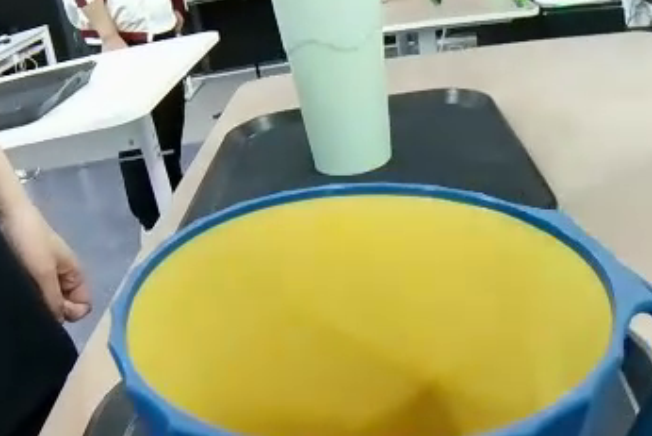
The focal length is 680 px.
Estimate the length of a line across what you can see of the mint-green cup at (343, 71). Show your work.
Real size ≈ 7.1 cm
Endpoints: (294, 83), (382, 62)
Apparent size = √((382 − 294)² + (83 − 62)²) = 90 px
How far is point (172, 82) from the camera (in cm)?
103.8
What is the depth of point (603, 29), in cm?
175.0
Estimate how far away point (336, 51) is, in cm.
50.2
